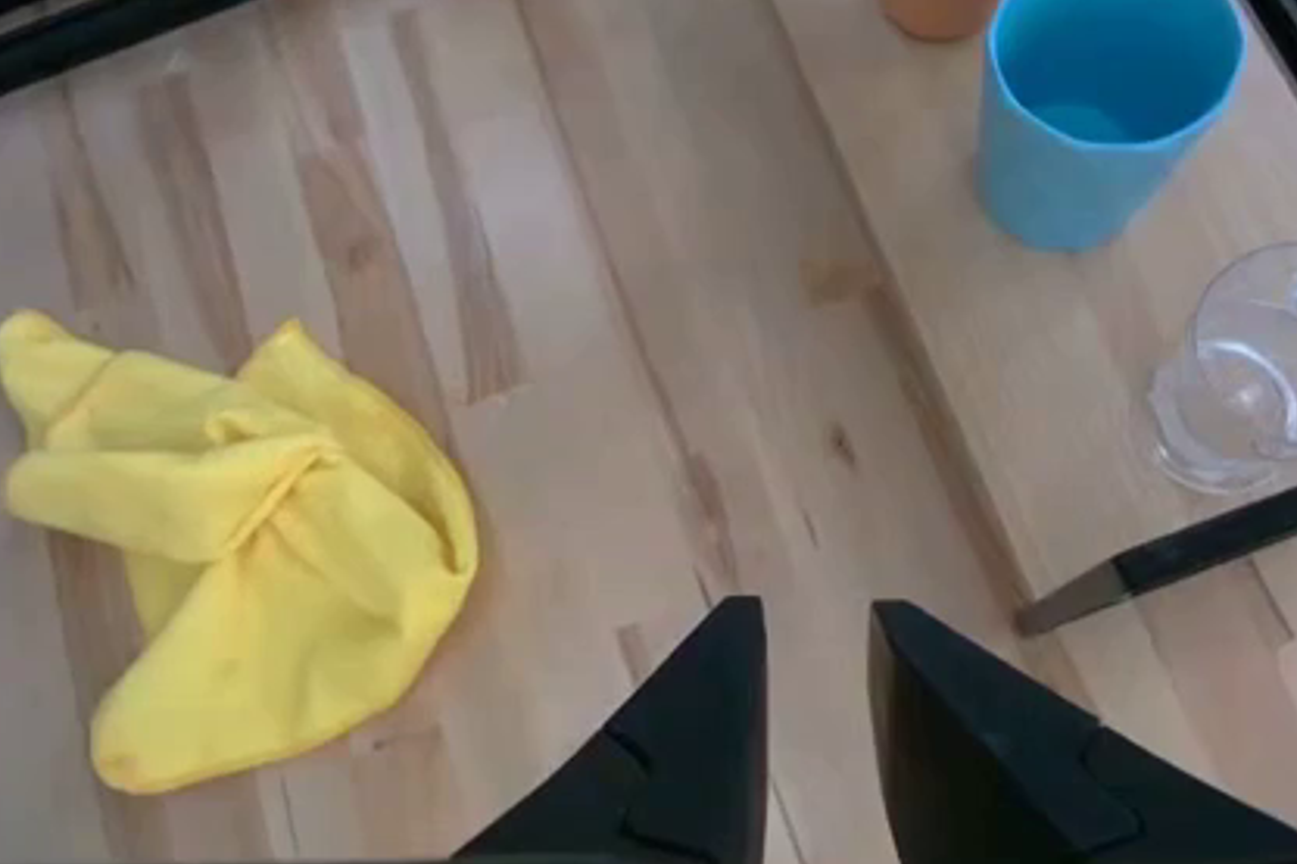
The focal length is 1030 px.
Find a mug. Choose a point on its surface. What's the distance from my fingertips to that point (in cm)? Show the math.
Where the fingertips would meet: pixel (842, 645), depth ≈ 10.9 cm
Mug: pixel (1102, 82), depth ≈ 42.8 cm
Forward = object depth - fingertip depth = 42.8 - 10.9 = 31.9 cm
Right of the fingertips ≈ 14.1 cm
Down from the fingertips ≈ -18.2 cm
Straight-line distance = √(forward² + right² + down²) = √(31.9² + 14.1² + (-18.2)²) = 39.3 cm
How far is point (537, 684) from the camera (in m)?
0.460
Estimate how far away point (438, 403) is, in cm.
49.8
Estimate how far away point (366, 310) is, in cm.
51.5
